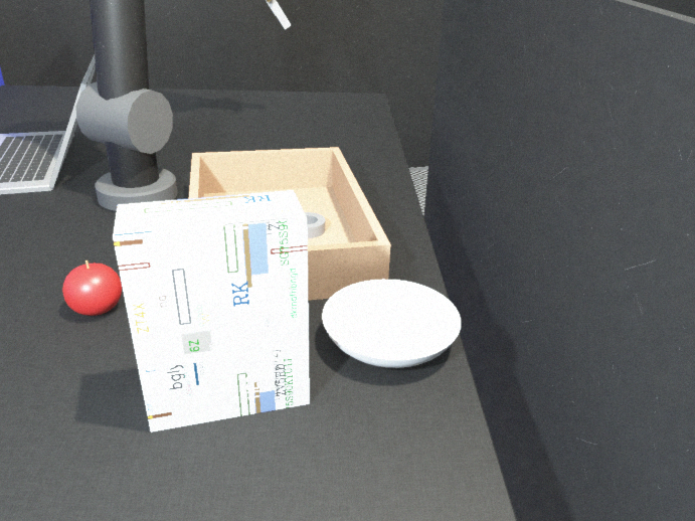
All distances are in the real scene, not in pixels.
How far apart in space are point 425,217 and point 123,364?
1353 millimetres

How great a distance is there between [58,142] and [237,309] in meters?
0.93

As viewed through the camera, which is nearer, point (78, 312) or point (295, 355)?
point (295, 355)

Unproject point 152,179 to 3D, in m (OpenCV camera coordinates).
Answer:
(-0.334, -0.139, 1.034)

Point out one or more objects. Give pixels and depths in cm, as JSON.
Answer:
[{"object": "laptop", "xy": [16, 158], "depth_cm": 118.4}, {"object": "bowl", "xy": [391, 322], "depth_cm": 75.2}, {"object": "box", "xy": [216, 304], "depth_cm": 54.0}]

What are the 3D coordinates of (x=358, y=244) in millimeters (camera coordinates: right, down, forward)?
(14, -20, 778)

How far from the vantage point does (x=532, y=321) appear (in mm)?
904

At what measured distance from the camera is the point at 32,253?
2.918ft

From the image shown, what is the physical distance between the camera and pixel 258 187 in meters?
1.10

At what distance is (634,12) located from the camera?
1.981ft

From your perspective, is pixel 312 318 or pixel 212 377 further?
pixel 312 318

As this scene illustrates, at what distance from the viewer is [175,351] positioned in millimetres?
553

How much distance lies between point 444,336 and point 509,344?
356mm

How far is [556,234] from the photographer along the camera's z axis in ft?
2.65

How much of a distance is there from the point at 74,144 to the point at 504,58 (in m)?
0.90

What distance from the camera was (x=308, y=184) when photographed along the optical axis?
43.85 inches

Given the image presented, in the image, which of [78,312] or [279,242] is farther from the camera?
[78,312]

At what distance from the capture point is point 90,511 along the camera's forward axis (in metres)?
0.52
